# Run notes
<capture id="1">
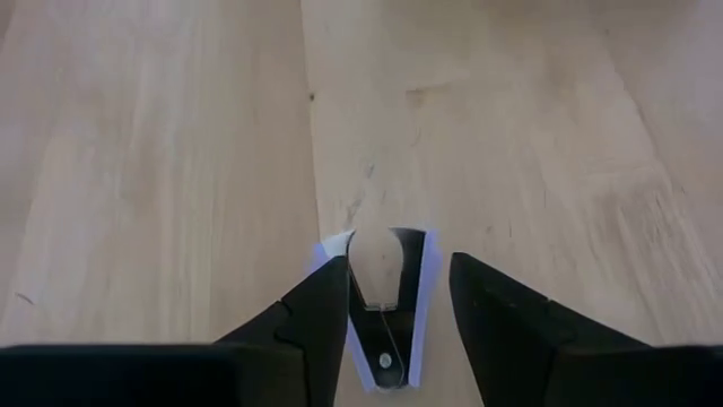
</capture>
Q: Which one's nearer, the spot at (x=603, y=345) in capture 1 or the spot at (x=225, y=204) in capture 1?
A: the spot at (x=603, y=345) in capture 1
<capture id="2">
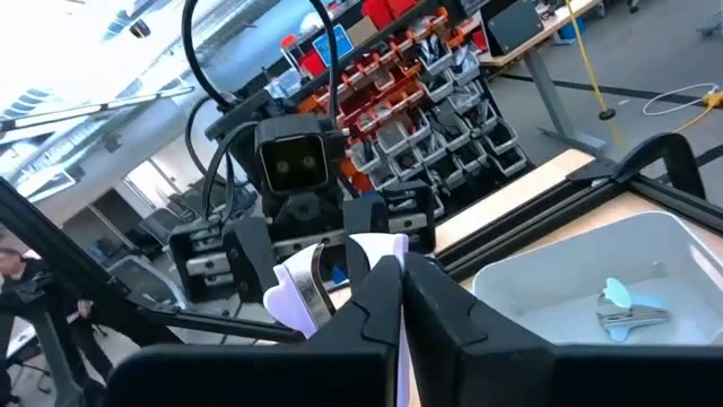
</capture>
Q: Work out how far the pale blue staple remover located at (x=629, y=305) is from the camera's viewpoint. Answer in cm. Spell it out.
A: thirty-three centimetres
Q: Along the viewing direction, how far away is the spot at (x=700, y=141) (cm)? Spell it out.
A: one hundred sixty-eight centimetres
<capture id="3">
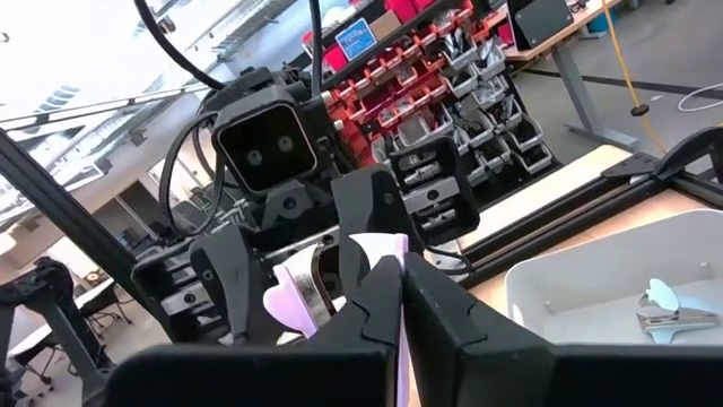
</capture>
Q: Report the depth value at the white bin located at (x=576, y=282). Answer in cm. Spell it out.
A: thirty-eight centimetres
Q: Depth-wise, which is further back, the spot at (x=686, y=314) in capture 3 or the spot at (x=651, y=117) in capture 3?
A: the spot at (x=651, y=117) in capture 3
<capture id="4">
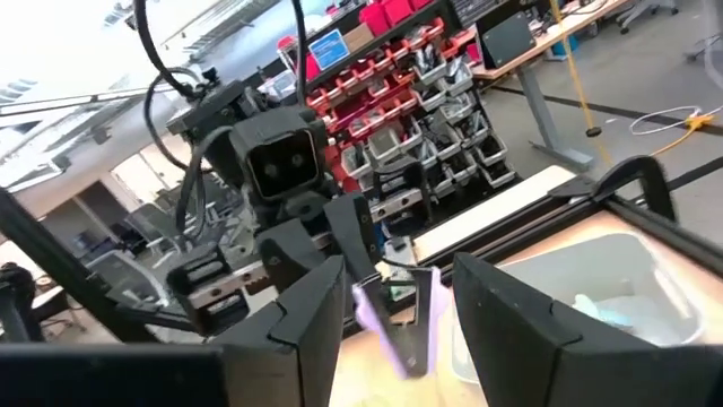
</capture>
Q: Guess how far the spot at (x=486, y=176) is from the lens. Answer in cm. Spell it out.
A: two hundred thirteen centimetres
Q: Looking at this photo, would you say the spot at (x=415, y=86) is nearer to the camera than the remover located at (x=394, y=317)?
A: no
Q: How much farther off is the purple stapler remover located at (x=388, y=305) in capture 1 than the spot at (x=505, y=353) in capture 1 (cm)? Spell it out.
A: six centimetres
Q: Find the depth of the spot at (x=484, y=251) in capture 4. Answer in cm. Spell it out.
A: fifty-five centimetres
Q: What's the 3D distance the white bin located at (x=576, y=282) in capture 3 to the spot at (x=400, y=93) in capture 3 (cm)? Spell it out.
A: one hundred seventy-nine centimetres
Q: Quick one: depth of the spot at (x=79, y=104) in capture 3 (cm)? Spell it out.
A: three hundred seventy-one centimetres
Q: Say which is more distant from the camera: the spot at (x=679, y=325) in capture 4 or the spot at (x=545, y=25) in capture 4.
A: the spot at (x=545, y=25) in capture 4
